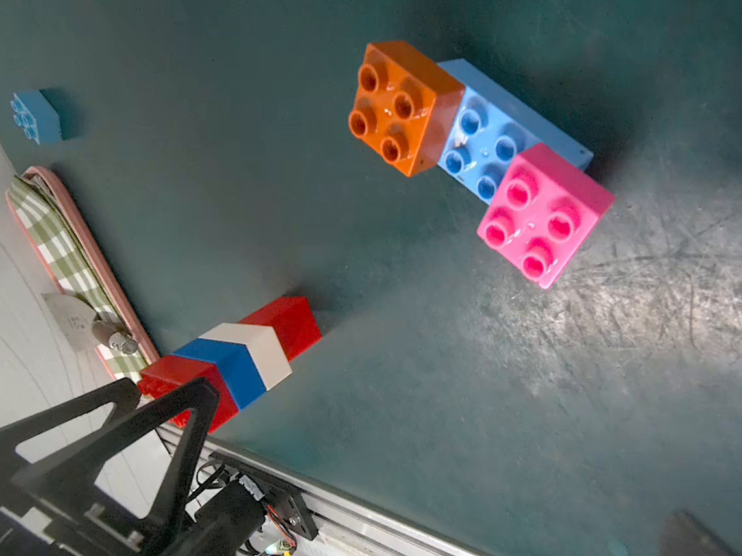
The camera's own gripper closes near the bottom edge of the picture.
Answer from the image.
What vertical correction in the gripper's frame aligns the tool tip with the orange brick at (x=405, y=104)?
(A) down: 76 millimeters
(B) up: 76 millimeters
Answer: (B) up: 76 millimeters
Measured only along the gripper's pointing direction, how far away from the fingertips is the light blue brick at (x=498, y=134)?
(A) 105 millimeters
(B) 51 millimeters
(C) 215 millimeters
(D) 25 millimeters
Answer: (A) 105 millimeters
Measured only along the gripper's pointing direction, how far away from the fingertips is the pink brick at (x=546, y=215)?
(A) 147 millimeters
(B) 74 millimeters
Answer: (B) 74 millimeters
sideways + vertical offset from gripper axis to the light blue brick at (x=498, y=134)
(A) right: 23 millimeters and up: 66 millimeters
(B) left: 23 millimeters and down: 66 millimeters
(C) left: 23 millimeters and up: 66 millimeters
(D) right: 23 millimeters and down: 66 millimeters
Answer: (A) right: 23 millimeters and up: 66 millimeters
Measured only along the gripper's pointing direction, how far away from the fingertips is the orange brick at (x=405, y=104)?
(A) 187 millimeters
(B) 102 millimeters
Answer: (B) 102 millimeters
